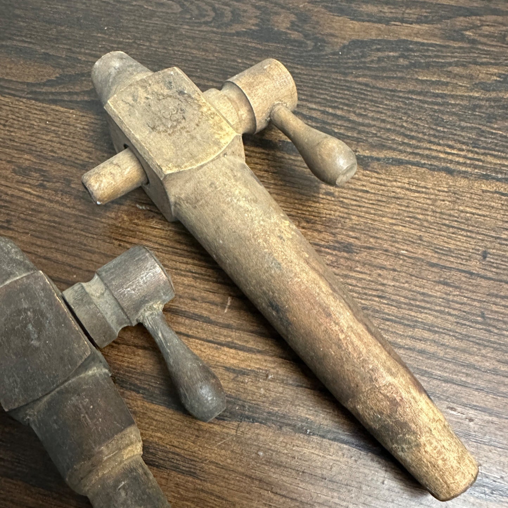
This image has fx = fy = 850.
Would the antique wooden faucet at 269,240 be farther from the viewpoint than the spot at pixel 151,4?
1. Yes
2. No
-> 2.
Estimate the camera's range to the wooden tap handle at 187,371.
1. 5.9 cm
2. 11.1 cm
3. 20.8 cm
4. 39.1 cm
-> 4.
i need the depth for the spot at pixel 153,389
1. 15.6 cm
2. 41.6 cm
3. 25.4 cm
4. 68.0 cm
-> 2.
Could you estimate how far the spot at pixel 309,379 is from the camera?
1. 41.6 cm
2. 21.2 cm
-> 1.
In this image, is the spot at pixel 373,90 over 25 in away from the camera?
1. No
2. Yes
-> 1.
